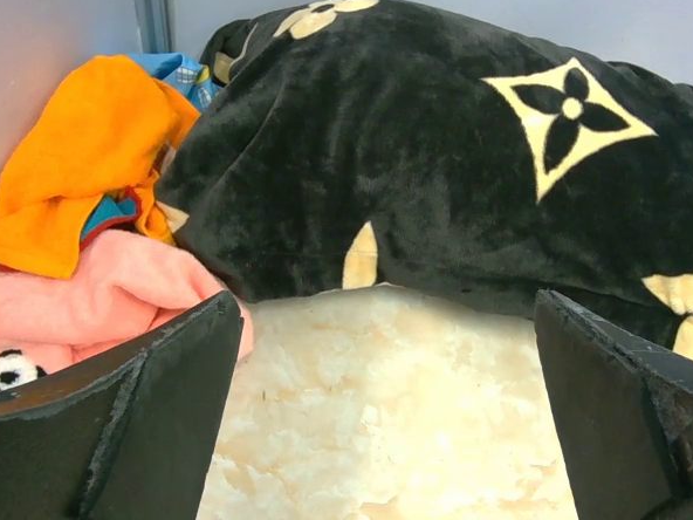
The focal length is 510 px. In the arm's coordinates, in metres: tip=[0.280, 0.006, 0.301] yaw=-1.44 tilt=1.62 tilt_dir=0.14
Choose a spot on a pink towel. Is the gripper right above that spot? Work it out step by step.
Pink towel: pixel (4, 326)
Going straight down, the gripper lands: below the picture
Offset right in the picture ≈ -0.226 m
Offset up in the picture ≈ 0.111 m
Picture right, in the arm's axes = (cos(yaw), sin(yaw)) = (cos(-1.44), sin(-1.44)) = (0.130, -0.991)
Picture up, in the arm's axes = (-sin(yaw), cos(yaw)) = (0.991, 0.130)
Move = offset right × picture right + offset up × picture up = -0.226 × (0.130, -0.991) + 0.111 × (0.991, 0.130) = (0.081, 0.238) m
Goal = tip + move = (0.280, 0.006) + (0.081, 0.238) = (0.361, 0.244) m
Distance to move = √(0.081² + 0.238²) = 0.251 m
Lined up (within 0.02 m)? 0.251 ≥ 0.02, so no
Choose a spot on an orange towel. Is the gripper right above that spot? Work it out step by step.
Orange towel: pixel (117, 115)
Going straight down, the gripper lands: below the picture
Offset right in the picture ≈ -0.205 m
Offset up in the picture ≈ 0.302 m
Picture right, in the arm's axes = (cos(yaw), sin(yaw)) = (cos(-1.44), sin(-1.44)) = (0.130, -0.991)
Picture up, in the arm's axes = (-sin(yaw), cos(yaw)) = (0.991, 0.130)
Move = offset right × picture right + offset up × picture up = -0.205 × (0.130, -0.991) + 0.302 × (0.991, 0.130) = (0.273, 0.242) m
Goal = tip + move = (0.280, 0.006) + (0.273, 0.242) = (0.553, 0.248) m
Distance to move = √(0.273² + 0.242²) = 0.365 m
Lined up (within 0.02 m)? 0.365 ≥ 0.02, so no
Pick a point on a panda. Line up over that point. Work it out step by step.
Panda: pixel (11, 370)
Going straight down, the gripper lands: below the picture
Offset right in the picture ≈ -0.216 m
Offset up in the picture ≈ 0.087 m
Picture right, in the arm's axes = (cos(yaw), sin(yaw)) = (cos(-1.44), sin(-1.44)) = (0.130, -0.991)
Picture up, in the arm's axes = (-sin(yaw), cos(yaw)) = (0.991, 0.130)
Move = offset right × picture right + offset up × picture up = -0.216 × (0.130, -0.991) + 0.087 × (0.991, 0.130) = (0.058, 0.225) m
Goal = tip + move = (0.280, 0.006) + (0.058, 0.225) = (0.338, 0.231) m
Distance to move = √(0.058² + 0.225²) = 0.232 m
Lined up before moving (within 0.02 m)? 0.232 ≥ 0.02, so no
